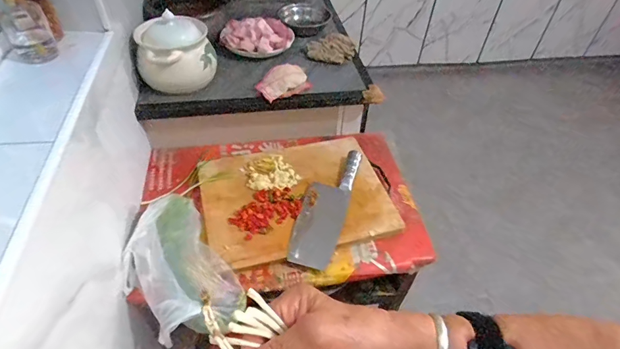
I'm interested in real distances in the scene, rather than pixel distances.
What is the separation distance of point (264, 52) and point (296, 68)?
13.2 centimetres

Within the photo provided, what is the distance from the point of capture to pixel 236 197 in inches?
32.19

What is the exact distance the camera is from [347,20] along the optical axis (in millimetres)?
2287

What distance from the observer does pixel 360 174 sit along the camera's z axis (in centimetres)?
88.7

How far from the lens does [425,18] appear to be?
230.7cm

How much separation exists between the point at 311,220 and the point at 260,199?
12.0cm

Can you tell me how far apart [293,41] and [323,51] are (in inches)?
3.84

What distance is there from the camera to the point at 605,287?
1524 mm

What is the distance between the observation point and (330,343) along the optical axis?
10.34 inches

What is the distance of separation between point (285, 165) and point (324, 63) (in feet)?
1.04

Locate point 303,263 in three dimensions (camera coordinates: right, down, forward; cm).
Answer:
(-1.2, 17.2, 73.0)

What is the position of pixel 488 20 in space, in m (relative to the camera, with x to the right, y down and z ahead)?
(1.123, -0.970, 2.377)

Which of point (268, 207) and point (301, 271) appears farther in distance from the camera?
point (268, 207)

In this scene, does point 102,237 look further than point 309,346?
Yes

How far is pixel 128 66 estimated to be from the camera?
813 mm

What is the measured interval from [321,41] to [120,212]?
65.4 cm

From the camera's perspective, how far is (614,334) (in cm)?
28.4

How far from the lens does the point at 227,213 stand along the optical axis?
78.9cm

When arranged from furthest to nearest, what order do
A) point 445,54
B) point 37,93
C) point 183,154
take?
1. point 445,54
2. point 183,154
3. point 37,93

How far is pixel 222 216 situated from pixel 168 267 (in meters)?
0.15

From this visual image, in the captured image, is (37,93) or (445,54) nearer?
(37,93)

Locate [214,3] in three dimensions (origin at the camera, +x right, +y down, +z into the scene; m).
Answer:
(-0.345, -0.620, 1.373)

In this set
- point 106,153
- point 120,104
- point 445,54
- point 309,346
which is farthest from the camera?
point 445,54
